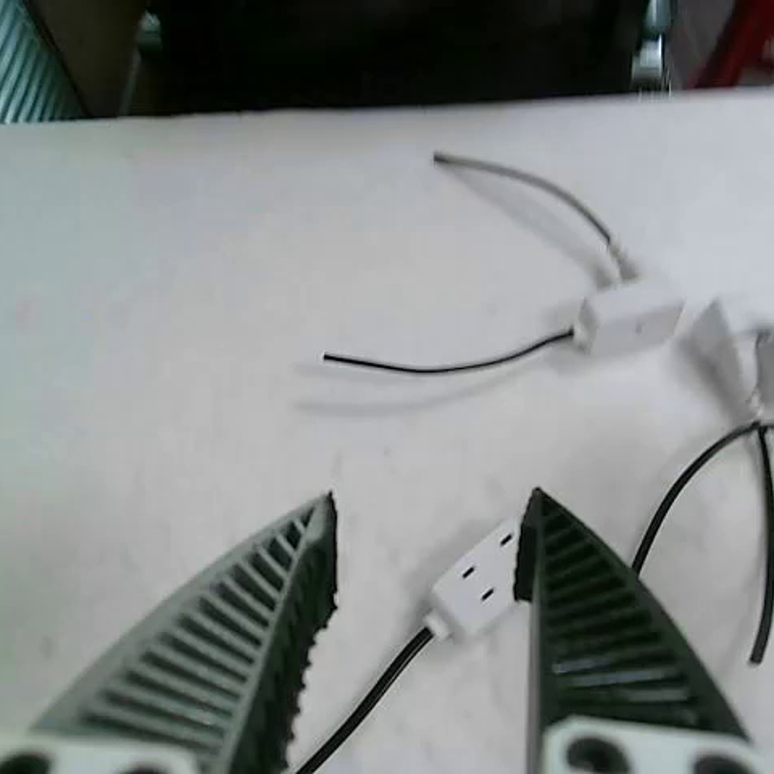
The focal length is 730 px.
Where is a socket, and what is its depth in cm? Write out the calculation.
Position in the image: (482, 581)
Edge pixels: (459, 557), (508, 606)
Apparent span = sqrt((508 - 459)^2 + (606 - 557)^2) = 69 px
True span: about 2.6 cm
Depth = focal length * true span / apparent span = 730 * 2.6 / 69 = 27.5 cm
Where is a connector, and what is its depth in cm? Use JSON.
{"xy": [628, 315], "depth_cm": 32.5}
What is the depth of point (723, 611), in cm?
29.1
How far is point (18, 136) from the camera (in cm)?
40.0
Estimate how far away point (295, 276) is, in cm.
35.6
